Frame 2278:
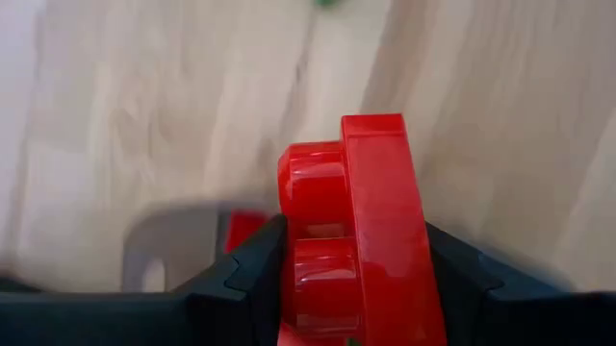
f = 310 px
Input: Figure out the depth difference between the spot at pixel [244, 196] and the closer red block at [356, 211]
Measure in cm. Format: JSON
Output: {"result_cm": 14.1}
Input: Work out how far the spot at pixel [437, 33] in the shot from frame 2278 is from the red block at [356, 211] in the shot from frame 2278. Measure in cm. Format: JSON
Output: {"result_cm": 15.9}
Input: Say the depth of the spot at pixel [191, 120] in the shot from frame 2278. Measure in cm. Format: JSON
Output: {"result_cm": 21.7}
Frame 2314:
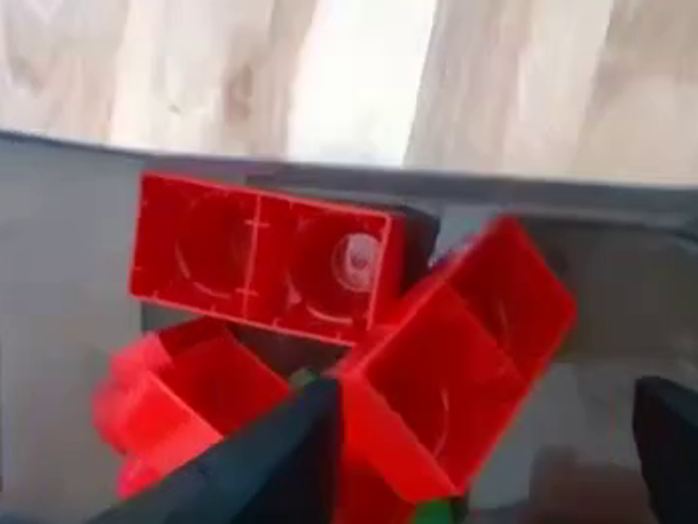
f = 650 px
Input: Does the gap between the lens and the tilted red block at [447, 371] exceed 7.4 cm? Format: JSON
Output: {"result": true}
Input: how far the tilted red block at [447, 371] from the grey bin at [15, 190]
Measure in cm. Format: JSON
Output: {"result_cm": 11.7}
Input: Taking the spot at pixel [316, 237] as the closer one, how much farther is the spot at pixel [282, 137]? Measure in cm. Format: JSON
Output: {"result_cm": 4.1}
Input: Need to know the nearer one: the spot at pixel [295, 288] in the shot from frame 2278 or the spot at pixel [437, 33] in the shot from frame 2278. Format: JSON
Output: {"result": "spot at pixel [295, 288] in the shot from frame 2278"}
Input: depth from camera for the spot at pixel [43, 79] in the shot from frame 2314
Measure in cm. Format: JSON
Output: {"result_cm": 22.1}
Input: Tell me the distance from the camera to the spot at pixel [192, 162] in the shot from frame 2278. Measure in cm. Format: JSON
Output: {"result_cm": 22.1}
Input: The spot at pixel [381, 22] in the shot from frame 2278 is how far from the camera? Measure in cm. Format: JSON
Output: {"result_cm": 19.1}
